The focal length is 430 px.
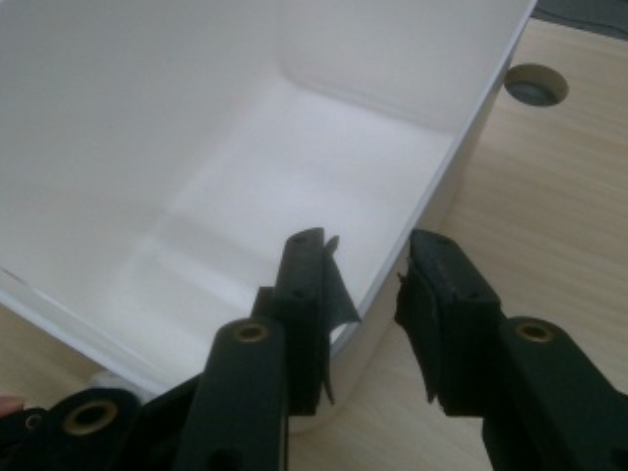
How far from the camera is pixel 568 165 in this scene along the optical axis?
0.945 feet

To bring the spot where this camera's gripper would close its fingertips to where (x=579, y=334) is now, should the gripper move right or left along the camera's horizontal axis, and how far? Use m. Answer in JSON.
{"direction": "right", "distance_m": 0.136}

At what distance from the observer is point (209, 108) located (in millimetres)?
306

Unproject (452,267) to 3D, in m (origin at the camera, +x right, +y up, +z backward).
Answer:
(0.027, -0.006, -0.084)

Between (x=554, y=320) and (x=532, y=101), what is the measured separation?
19.4 centimetres

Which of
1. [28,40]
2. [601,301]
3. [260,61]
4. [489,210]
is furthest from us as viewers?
[260,61]

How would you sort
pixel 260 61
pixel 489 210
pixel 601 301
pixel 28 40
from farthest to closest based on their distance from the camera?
pixel 260 61, pixel 489 210, pixel 601 301, pixel 28 40

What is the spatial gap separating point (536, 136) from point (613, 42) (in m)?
0.133

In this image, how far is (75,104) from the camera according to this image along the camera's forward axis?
0.773ft

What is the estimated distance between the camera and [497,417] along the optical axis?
0.070 meters

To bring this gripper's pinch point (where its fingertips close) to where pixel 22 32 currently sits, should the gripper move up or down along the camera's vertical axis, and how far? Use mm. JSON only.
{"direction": "up", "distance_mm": 103}

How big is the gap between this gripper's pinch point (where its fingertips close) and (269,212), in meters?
0.177

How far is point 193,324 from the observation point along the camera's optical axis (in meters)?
0.253

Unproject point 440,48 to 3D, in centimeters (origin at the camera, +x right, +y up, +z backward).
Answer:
(8.1, 12.0, -27.0)

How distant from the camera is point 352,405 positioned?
0.223 meters

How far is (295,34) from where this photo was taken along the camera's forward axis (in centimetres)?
31.5

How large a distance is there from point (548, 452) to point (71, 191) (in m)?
0.265

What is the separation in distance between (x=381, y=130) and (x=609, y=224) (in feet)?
0.533

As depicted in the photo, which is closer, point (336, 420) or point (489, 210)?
point (336, 420)

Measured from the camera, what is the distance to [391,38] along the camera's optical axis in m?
0.280

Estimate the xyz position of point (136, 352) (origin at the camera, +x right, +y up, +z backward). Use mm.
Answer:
(-99, -65, -241)

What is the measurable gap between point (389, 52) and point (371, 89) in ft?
0.112

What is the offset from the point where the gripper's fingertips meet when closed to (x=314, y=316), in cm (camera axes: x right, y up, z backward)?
(-1.2, -0.8, 3.7)

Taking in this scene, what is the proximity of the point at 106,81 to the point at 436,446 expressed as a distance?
26.5 centimetres

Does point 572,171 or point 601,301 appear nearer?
point 601,301

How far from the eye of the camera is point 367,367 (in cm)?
23.0

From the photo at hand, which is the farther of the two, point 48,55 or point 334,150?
point 334,150
